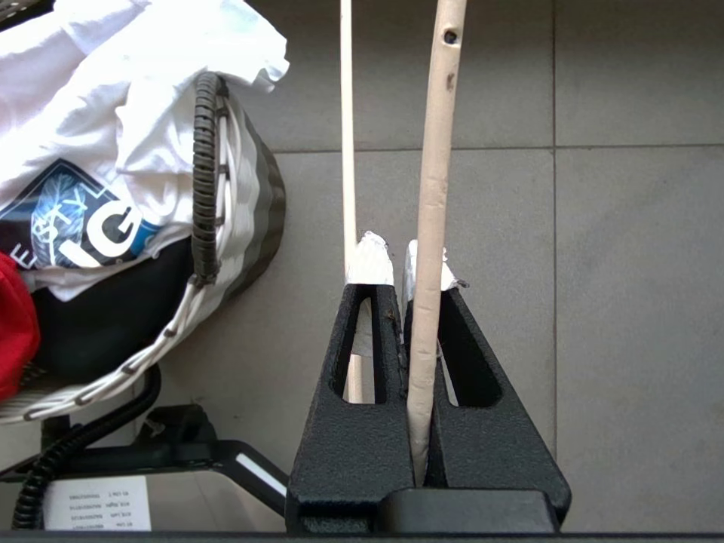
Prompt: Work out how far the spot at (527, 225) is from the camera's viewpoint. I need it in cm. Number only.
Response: 67.0

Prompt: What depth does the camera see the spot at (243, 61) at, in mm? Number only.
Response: 320

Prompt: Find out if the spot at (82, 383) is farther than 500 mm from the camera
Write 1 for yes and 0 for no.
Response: 0

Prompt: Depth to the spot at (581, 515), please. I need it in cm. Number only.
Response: 67.3

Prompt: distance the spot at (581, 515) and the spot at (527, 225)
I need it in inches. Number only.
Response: 15.9

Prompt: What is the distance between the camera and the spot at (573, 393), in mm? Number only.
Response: 674

